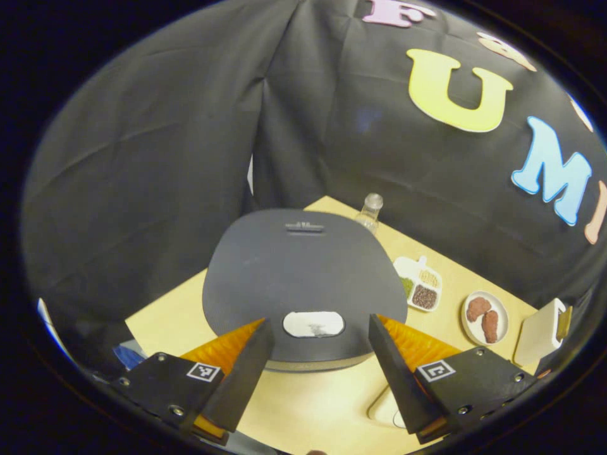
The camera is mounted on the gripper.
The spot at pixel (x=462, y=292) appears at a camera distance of 46.3 centimetres.
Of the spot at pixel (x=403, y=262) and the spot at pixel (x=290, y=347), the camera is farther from the spot at pixel (x=403, y=262).
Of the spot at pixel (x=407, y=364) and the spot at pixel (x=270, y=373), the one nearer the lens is the spot at pixel (x=407, y=364).
